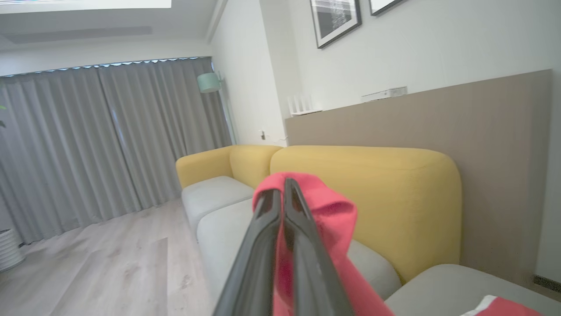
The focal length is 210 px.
From this vantage point, how far off is point (398, 23)?
Answer: Around 1114 millimetres.
Can you tell if point (215, 196) is more than 3000 millimetres away from the camera? Reply YES or NO.
Answer: NO
How far away does point (483, 119) sit from the point where this was shot?
Answer: Roughly 697 millimetres.
If I'm looking through this camera, how far away is point (218, 114)?
Answer: About 3574 millimetres from the camera.
Estimate how far from the lens point (515, 103) is.
Answer: I'd estimate 612 millimetres.
For this image, is the camera closer to point (371, 119) or not, when compared with point (261, 131)? Reply YES or NO.
Answer: YES
